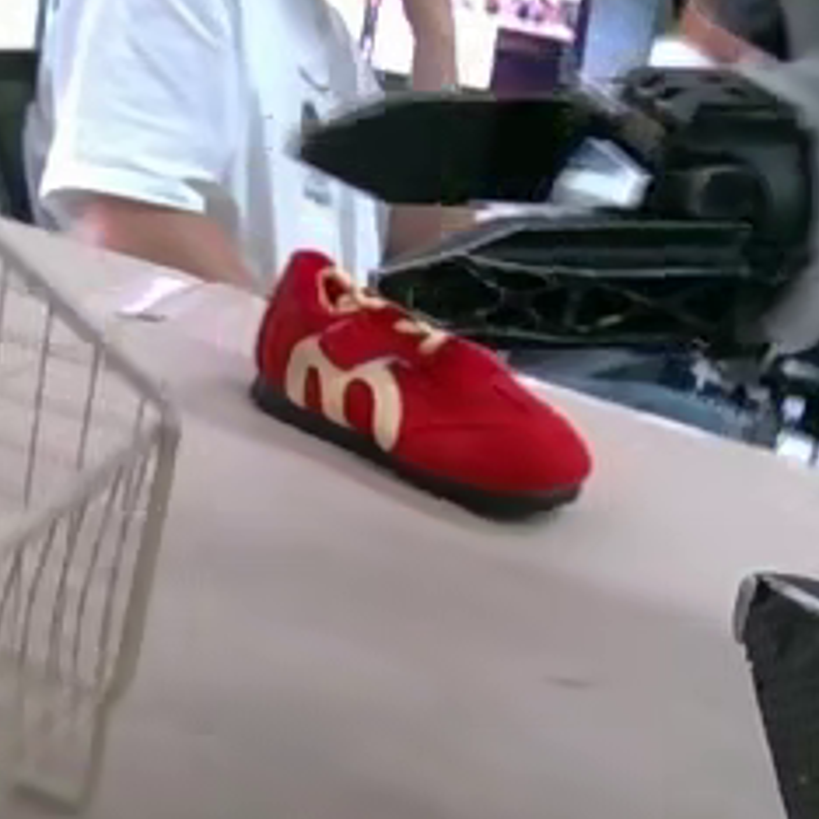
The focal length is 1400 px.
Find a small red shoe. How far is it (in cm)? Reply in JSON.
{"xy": [351, 372], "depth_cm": 59.3}
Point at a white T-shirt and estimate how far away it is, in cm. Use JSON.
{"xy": [197, 43], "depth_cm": 104.8}
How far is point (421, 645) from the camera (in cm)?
45.9
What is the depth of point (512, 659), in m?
0.46
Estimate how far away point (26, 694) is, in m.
0.38
